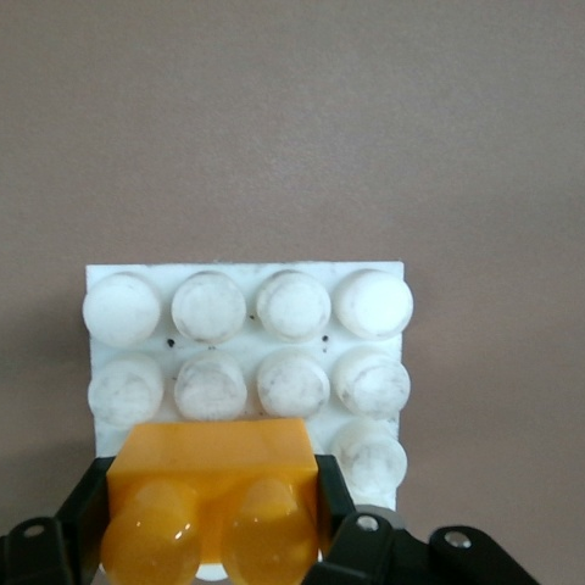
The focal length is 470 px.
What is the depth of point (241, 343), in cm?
18.4
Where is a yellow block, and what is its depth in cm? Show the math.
Location: (206, 492)
Edges: (110, 502), (315, 502)
Apparent size = 315 - 110 = 205 px
Real size: about 5.9 cm
Distance from the camera = focal length * real size / apparent size = 470 * 5.9 / 205 = 13.5 cm
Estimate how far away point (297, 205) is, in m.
0.189
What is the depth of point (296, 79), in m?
0.182
